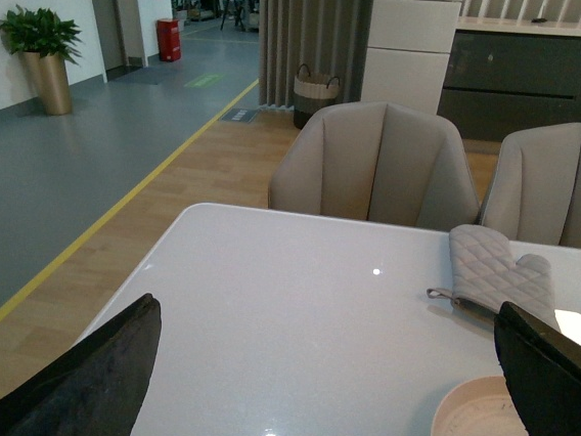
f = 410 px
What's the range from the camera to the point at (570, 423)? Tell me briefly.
From the viewpoint of this photo, the point at (570, 423) is 7.6cm away.
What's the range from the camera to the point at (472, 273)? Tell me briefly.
From the viewpoint of this photo, the point at (472, 273) is 63.1cm away.
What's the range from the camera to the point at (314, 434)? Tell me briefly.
From the viewpoint of this photo, the point at (314, 434) is 43.0cm away.
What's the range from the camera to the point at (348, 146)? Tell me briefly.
From the viewpoint of this photo, the point at (348, 146) is 90.5cm away.
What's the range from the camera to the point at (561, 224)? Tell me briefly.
From the viewpoint of this photo, the point at (561, 224) is 88.5cm away.
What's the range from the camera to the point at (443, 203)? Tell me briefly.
From the viewpoint of this photo, the point at (443, 203) is 87.6cm away.
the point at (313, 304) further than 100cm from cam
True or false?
false
